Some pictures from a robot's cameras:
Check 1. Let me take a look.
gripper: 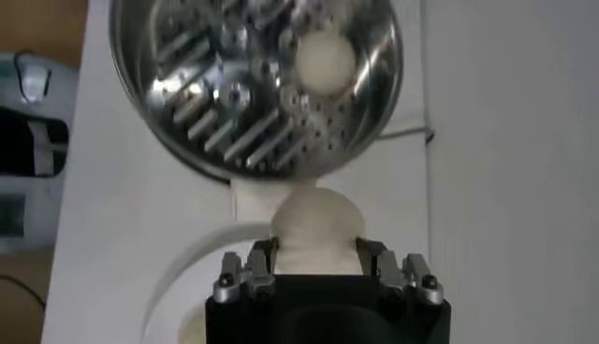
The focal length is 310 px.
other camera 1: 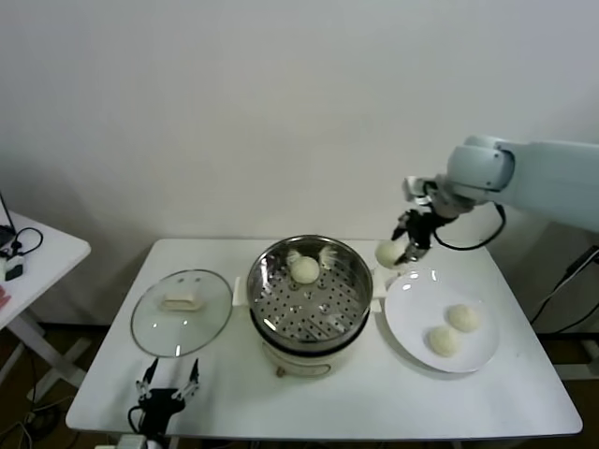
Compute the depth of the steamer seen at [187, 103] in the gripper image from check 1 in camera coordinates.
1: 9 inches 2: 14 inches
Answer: 2
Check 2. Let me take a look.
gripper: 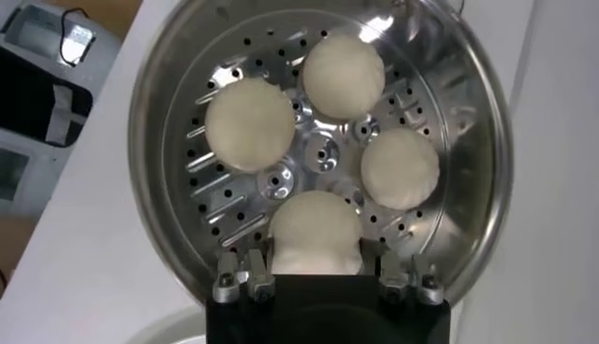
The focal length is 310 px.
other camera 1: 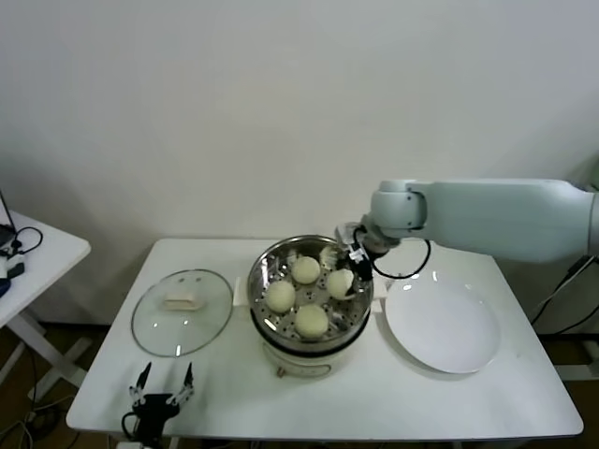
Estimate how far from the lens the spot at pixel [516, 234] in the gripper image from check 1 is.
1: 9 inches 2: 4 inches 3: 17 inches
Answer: 3
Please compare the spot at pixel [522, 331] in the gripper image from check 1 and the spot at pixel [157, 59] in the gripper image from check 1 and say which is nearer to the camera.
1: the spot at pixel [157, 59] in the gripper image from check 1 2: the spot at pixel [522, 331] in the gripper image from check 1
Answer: 1
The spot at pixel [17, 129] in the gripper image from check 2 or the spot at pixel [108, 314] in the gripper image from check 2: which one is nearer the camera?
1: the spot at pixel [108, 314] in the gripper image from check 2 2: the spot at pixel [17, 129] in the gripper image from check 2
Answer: 1
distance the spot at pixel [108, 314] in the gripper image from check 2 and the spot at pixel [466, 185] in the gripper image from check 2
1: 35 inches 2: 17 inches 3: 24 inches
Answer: 2
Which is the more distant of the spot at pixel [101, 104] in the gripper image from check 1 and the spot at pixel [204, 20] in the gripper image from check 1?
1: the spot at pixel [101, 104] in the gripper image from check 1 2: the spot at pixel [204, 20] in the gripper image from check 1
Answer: 1
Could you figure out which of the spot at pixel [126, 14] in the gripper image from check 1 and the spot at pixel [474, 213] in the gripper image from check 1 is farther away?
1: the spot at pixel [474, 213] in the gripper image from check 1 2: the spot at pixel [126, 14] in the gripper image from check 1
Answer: 1
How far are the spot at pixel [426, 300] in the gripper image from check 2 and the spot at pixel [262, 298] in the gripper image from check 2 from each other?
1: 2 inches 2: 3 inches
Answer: 2
